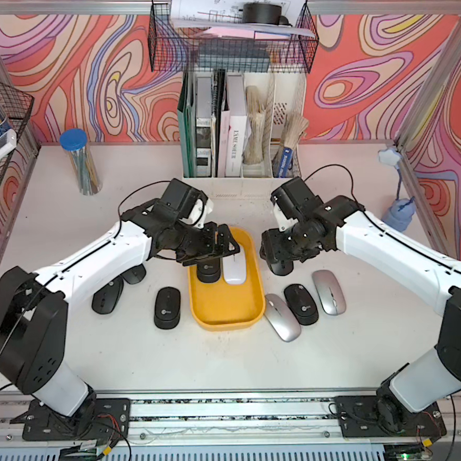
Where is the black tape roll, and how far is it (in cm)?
(253, 13), 84.0 cm
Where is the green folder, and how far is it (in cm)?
(187, 113), 88.3 cm
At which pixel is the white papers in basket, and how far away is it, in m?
(194, 0), 0.869 m
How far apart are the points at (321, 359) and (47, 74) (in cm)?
99.7
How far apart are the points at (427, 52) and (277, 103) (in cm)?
41.0
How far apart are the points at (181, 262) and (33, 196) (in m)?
0.59
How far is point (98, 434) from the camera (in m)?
0.73
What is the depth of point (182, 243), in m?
0.72
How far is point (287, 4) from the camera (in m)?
0.88
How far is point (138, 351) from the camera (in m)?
0.84
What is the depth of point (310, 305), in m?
0.87
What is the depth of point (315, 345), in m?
0.85
